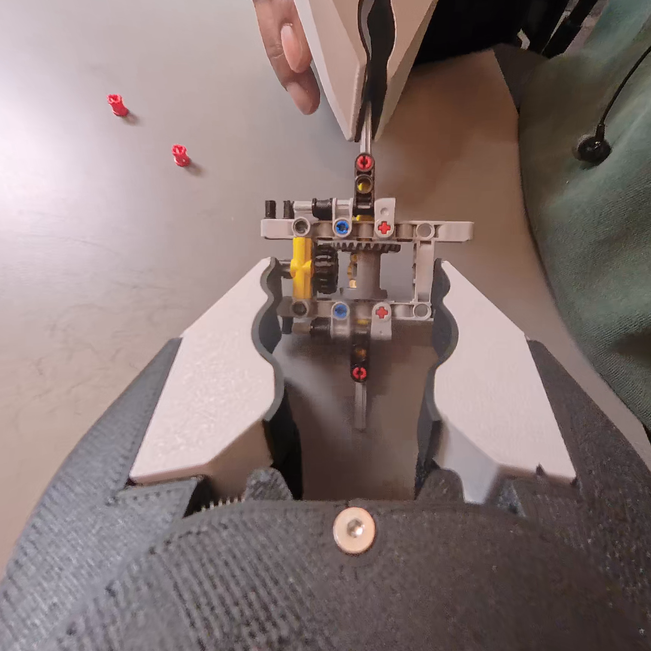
how much further back is pixel (x=509, y=258) compared to pixel (x=457, y=373)
4.3 inches farther.
Quick one: depth of pixel (x=510, y=235)?
The depth is 7.7 inches.
From this vantage point, how far off is pixel (x=210, y=193)?
7.1 inches or so.
Guess how far pixel (x=127, y=241) is from the lens.
About 6.6 inches.
What is the depth value of pixel (x=404, y=494)?
About 5.9 inches from the camera.
Along the viewing direction, how far away is pixel (x=70, y=293)?
I'd estimate 6.2 inches.
How far apart are pixel (x=210, y=193) and pixel (x=127, y=241) in real space, point to point?
Straight line: 1.8 inches.
Between pixel (x=509, y=258) and pixel (x=404, y=494), what's the distance?
It's about 5.5 inches.
